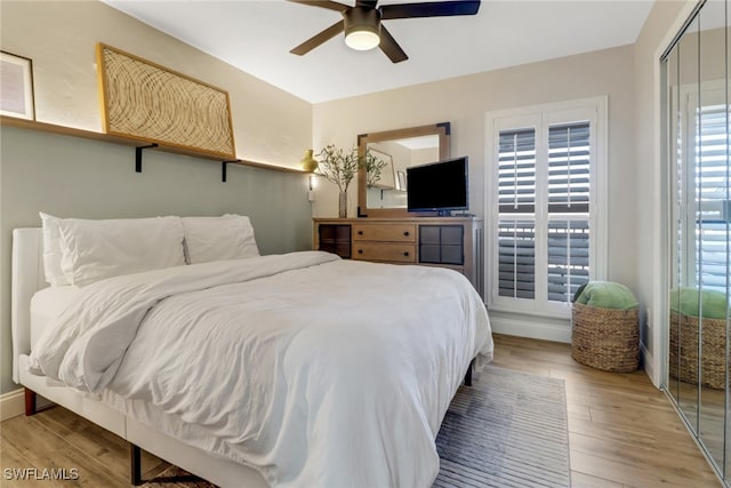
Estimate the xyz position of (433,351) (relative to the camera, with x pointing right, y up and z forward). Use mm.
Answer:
(250, -396, 1285)

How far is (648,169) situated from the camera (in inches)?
98.9

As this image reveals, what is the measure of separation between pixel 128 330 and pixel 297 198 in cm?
300

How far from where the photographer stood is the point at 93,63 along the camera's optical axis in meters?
2.34

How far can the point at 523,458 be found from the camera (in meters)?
1.61

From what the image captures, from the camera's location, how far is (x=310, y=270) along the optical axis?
2258 millimetres

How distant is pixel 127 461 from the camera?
5.30 ft

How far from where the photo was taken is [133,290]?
1495 mm

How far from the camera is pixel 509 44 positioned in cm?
295

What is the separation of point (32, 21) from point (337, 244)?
2811 mm

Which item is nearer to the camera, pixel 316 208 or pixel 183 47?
pixel 183 47

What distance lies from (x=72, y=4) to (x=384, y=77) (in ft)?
8.22

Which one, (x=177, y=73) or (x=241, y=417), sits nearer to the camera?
(x=241, y=417)

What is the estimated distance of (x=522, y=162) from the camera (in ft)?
11.0

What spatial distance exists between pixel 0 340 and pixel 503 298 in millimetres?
3736

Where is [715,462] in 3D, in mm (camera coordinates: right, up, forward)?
(1527, -952, 1521)

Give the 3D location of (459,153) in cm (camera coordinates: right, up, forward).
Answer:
(98, 94, 364)

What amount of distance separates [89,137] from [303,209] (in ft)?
7.62

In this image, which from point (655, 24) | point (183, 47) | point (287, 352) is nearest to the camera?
point (287, 352)

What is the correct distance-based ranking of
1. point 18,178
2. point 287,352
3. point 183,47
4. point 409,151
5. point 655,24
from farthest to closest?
point 409,151, point 183,47, point 655,24, point 18,178, point 287,352

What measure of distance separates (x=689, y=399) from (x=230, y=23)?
3.81 m

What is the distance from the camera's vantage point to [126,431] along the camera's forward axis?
146 centimetres

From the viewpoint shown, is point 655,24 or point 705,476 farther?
point 655,24
